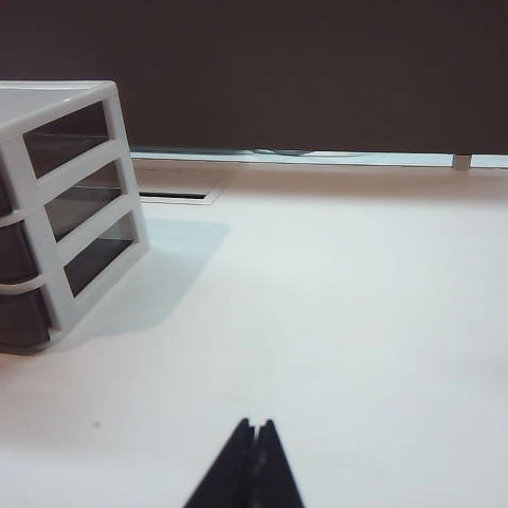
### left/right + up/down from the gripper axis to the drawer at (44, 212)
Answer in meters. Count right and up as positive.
(-0.170, -0.066)

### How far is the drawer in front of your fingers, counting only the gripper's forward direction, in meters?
0.227

